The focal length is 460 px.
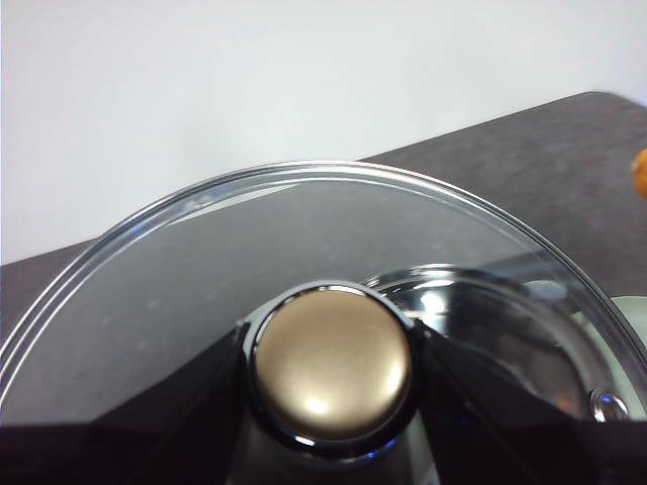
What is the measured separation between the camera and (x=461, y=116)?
34.98 inches

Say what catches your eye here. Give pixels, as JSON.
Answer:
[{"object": "glass lid", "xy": [253, 254]}]

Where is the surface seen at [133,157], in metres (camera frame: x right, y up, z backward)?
(-0.304, 0.133, -0.712)

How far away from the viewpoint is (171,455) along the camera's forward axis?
3.10 inches

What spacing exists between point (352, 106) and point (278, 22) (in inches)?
7.31

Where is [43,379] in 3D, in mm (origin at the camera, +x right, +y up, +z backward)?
(-96, -46, -154)

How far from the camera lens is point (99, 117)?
2.175ft

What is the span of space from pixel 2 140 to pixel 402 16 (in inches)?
24.28

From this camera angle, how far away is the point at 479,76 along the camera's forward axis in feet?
2.780

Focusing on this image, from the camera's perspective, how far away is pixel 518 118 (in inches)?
37.19

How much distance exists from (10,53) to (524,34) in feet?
2.627

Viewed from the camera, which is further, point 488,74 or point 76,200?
point 488,74

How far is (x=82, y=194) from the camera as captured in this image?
715 millimetres

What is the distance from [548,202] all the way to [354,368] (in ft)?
2.340

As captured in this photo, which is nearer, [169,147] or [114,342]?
[114,342]

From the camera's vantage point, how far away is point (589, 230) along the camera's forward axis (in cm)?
66.2

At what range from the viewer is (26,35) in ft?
1.898
